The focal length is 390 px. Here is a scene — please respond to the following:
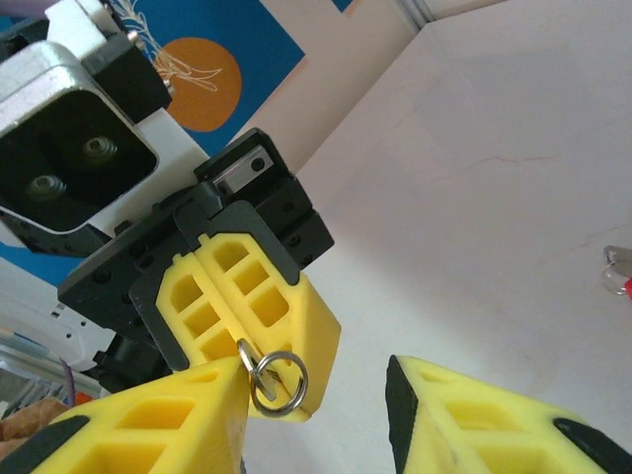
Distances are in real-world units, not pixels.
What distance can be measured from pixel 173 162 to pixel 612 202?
31.3 centimetres

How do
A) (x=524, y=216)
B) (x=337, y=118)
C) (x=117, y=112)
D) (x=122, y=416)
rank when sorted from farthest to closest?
(x=337, y=118) → (x=524, y=216) → (x=117, y=112) → (x=122, y=416)

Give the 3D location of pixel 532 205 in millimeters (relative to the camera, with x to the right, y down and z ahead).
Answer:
(192, -27, 338)

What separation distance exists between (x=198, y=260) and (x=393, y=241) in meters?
0.334

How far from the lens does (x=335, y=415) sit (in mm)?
350

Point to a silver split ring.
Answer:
[279, 383]

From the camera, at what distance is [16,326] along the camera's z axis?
0.392m

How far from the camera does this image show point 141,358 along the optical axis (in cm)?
45.9

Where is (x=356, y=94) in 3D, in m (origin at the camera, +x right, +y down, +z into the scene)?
(0.090, -0.299, 0.811)

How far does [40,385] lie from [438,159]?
99.3 centimetres

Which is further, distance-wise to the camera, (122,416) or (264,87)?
(264,87)

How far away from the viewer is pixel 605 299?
25.4 centimetres

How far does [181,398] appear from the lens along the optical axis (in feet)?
0.232

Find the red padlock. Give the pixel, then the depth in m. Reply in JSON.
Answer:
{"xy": [617, 272], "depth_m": 0.258}

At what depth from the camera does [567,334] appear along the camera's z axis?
0.258 meters

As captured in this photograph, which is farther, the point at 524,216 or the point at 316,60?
the point at 316,60

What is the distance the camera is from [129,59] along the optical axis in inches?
4.37

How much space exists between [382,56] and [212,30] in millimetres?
348

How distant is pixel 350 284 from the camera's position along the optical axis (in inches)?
17.59
